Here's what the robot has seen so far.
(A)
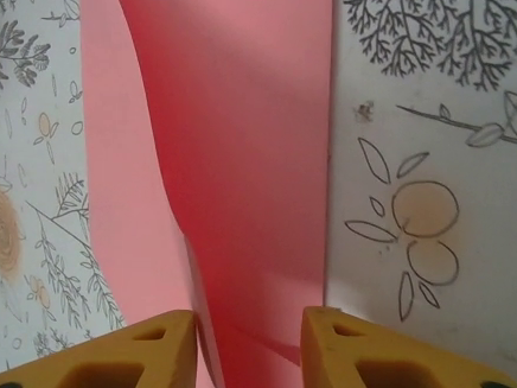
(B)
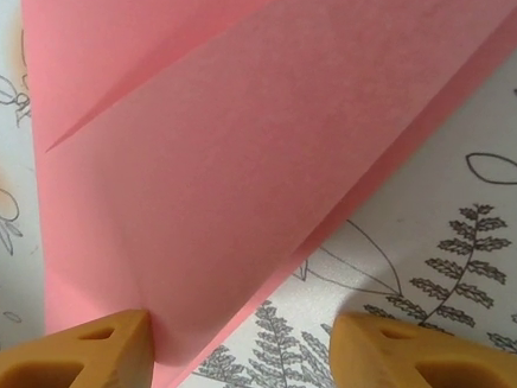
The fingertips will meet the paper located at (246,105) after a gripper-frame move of 0 cm to the left, 5 cm up and 0 cm forward.
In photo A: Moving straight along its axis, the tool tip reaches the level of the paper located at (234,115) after 4 cm.
